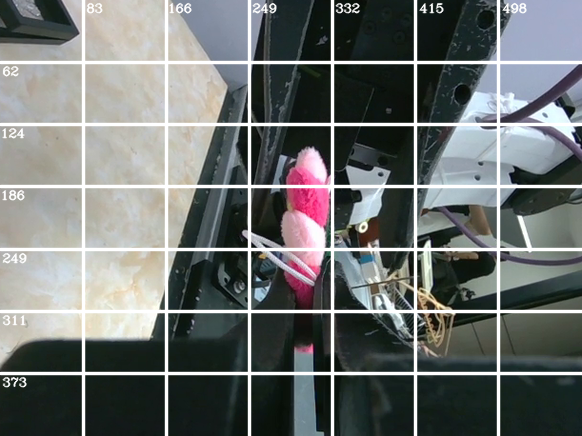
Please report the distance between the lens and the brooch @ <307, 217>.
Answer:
about 121 millimeters
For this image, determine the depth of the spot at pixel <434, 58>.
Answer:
about 188 millimeters
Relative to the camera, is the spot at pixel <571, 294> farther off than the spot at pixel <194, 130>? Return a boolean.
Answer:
true
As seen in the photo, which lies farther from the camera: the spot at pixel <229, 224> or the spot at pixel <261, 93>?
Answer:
the spot at pixel <229, 224>
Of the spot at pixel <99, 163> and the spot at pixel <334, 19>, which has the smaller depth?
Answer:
the spot at pixel <334, 19>
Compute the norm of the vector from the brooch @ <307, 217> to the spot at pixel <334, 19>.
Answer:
about 112 millimeters
